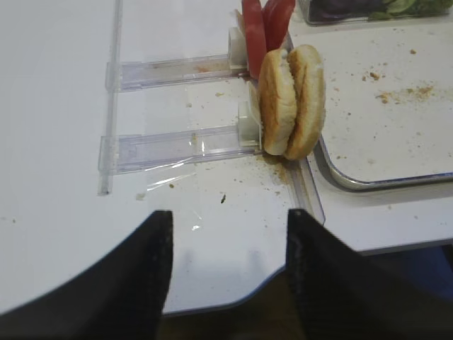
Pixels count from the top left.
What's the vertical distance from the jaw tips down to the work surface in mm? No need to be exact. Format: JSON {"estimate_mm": 157}
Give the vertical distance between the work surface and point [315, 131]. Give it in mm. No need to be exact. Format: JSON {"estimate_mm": 70}
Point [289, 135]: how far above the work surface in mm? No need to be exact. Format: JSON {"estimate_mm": 54}
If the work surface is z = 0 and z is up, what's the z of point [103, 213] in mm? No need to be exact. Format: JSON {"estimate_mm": 0}
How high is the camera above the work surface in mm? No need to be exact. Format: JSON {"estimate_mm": 274}
